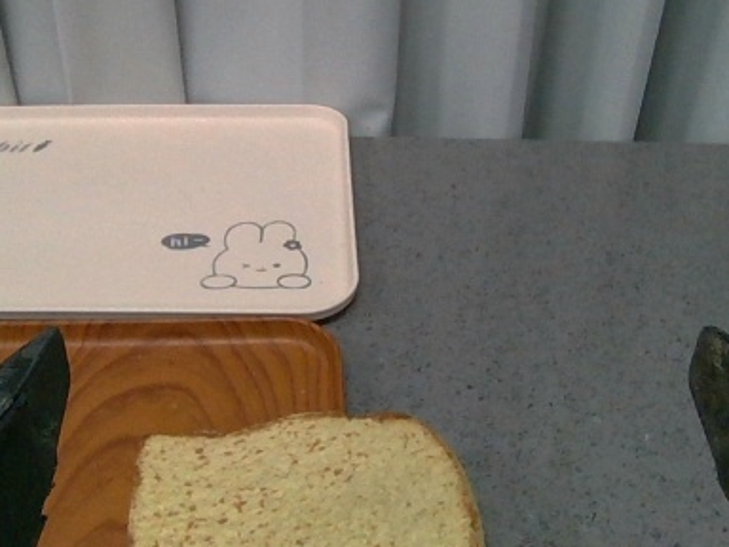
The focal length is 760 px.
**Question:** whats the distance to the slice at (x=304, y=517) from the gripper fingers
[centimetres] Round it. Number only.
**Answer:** 23

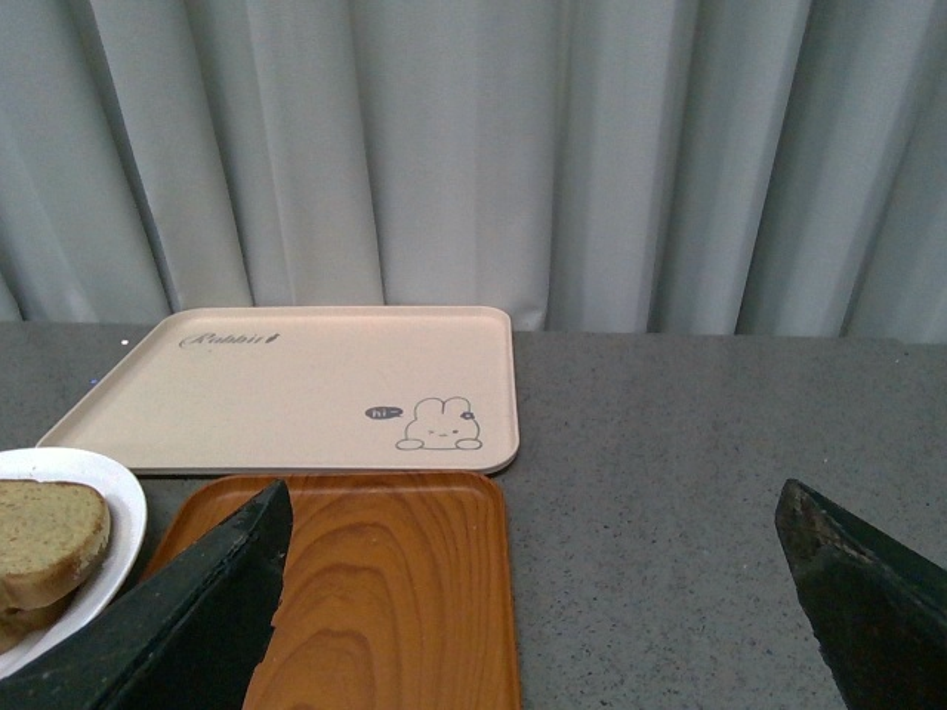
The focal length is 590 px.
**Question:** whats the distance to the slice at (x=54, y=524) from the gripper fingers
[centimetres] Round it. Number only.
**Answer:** 36

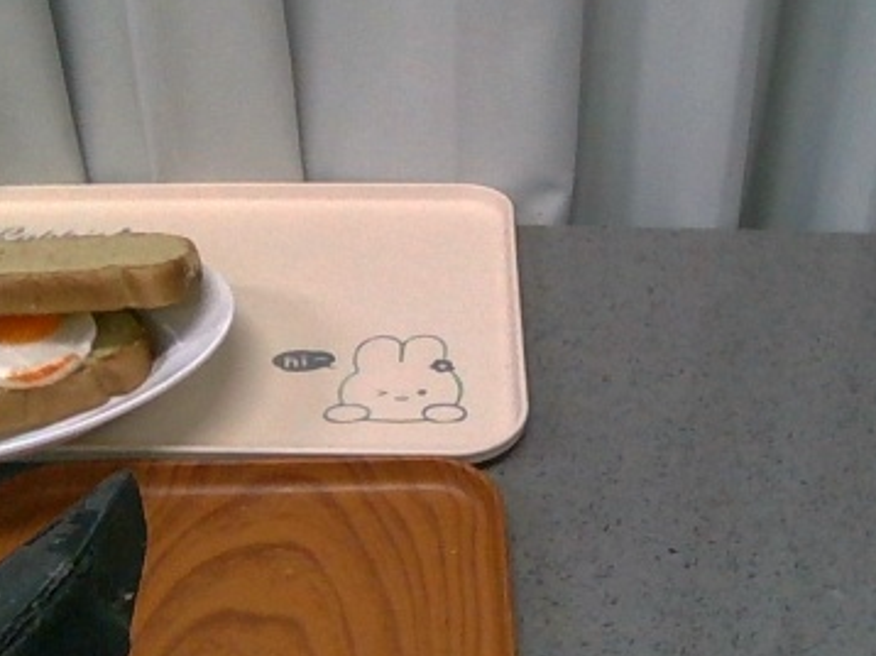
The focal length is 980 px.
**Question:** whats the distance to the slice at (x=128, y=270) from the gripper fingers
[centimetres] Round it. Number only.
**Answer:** 37

